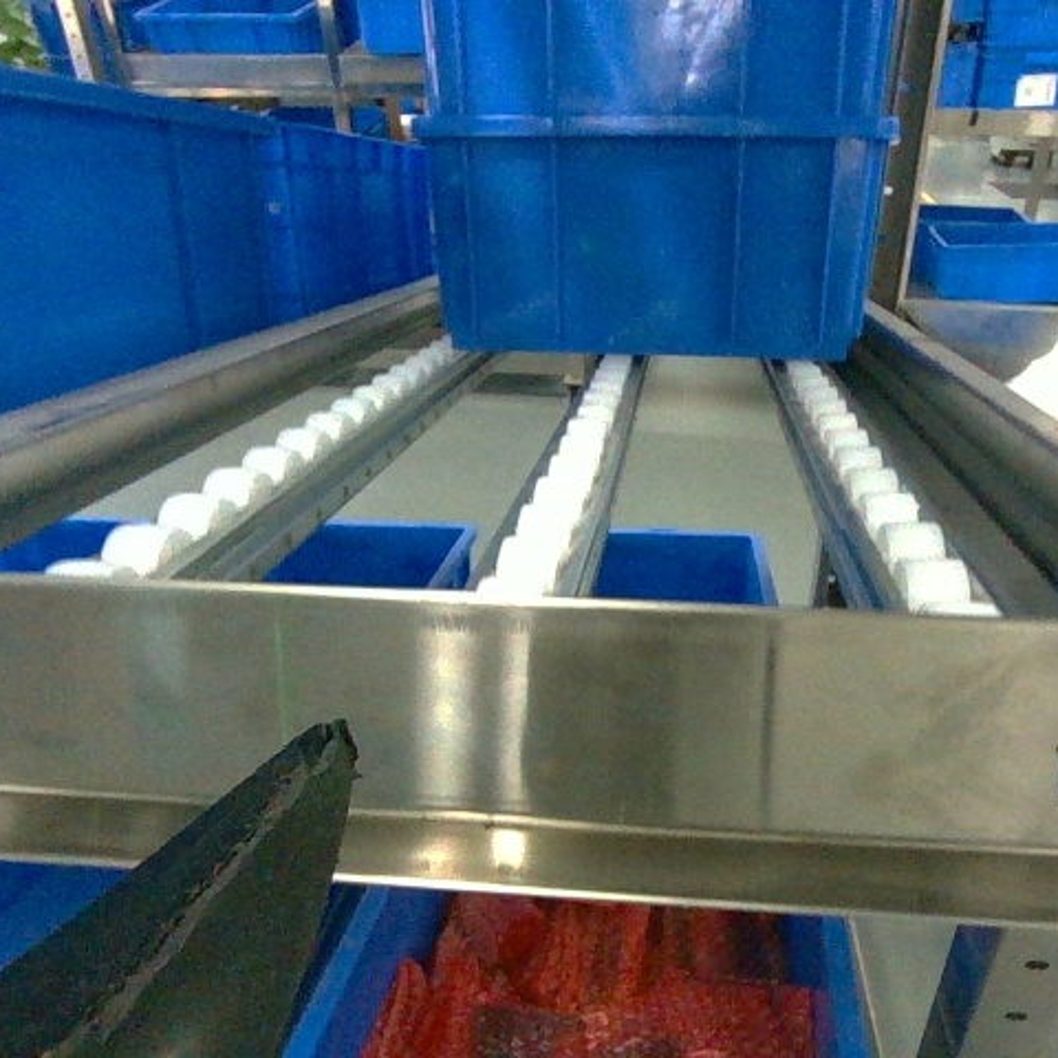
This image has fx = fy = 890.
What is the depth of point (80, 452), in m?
0.407
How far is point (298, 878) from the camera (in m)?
0.086
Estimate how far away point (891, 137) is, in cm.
61.8
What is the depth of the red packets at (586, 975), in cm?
70.3
